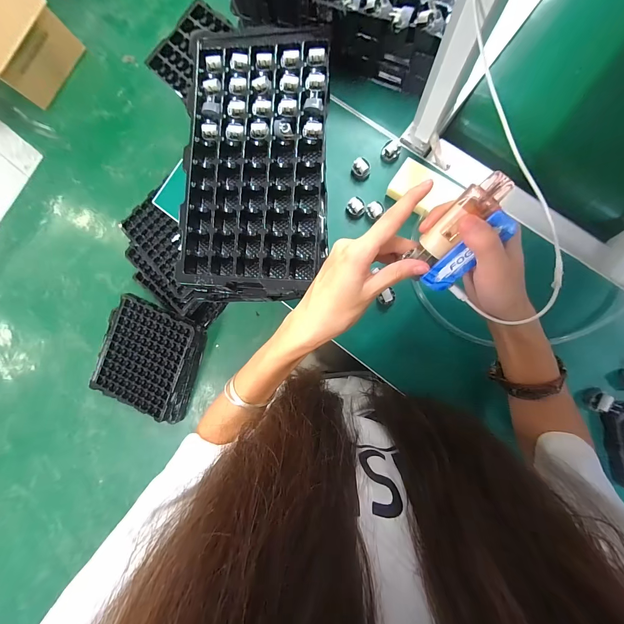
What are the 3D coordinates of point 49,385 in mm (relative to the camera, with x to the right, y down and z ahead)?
(-1192, 330, 1289)

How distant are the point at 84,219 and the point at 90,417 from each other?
0.895m

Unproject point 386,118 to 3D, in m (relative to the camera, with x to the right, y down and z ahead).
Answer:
(0.115, -0.298, 0.435)

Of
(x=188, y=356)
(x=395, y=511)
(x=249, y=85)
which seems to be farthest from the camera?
(x=188, y=356)

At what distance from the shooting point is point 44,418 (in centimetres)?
131.3

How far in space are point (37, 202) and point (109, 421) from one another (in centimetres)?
107.6

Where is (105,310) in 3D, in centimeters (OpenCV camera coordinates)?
(-93.9, -1.0, 129.0)

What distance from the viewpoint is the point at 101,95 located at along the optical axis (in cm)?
132.6

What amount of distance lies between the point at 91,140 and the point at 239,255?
1.520m

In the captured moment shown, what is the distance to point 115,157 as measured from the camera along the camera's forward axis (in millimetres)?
1320

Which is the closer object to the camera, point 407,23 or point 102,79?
point 407,23

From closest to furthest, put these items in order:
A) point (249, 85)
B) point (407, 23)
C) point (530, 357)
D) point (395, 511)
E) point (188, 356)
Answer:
point (395, 511) < point (530, 357) < point (407, 23) < point (249, 85) < point (188, 356)

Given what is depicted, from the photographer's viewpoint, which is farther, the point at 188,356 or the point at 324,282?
the point at 188,356

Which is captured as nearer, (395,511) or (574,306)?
(395,511)

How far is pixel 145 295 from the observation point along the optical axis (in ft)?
4.024

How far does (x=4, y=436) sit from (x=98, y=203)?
117.3cm

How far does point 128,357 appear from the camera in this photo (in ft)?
3.805

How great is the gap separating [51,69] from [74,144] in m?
0.295

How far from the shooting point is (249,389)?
0.307m

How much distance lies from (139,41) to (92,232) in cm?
97.6

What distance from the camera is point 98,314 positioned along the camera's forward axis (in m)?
1.289

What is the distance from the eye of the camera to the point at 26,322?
133.2 cm

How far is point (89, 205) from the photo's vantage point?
1.311m
